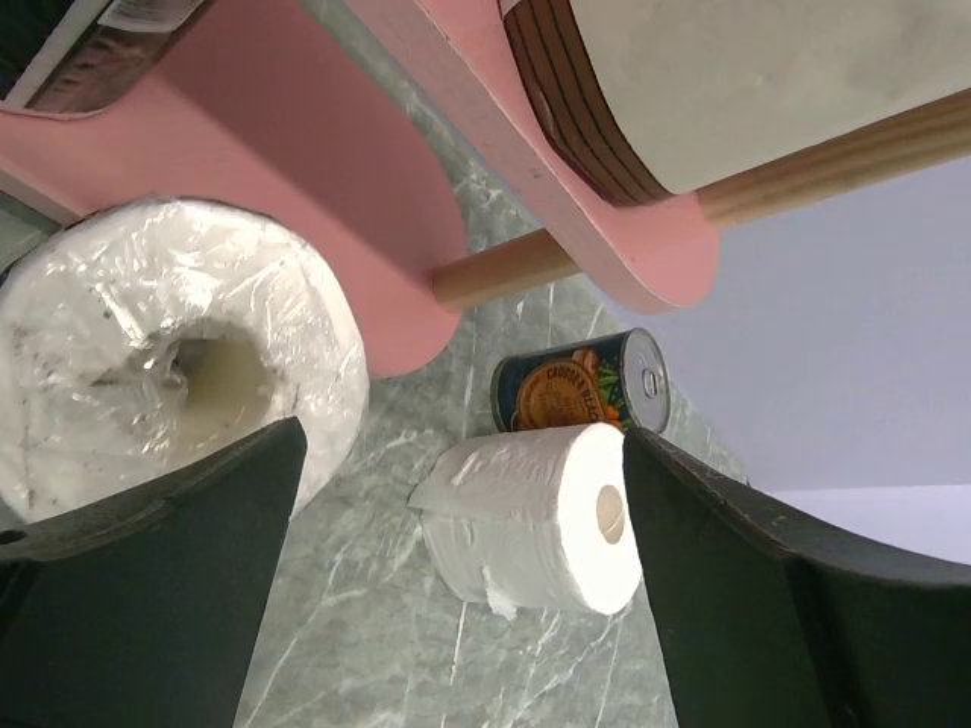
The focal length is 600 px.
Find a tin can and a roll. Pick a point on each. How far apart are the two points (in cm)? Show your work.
Tin can: pixel (612, 378), depth ≈ 38.3 cm
Roll: pixel (524, 508), depth ≈ 32.2 cm
Gap in the image plane ≈ 9.2 cm
Depth gap = 38.3 - 32.2 = 6.1 cm
Distance = √(gap in the image plane² + depth gap²) = √(9.2² + 6.1²) = 11.0 cm
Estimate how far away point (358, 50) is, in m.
0.39
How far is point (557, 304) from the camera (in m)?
0.55
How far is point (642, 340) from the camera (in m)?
0.41
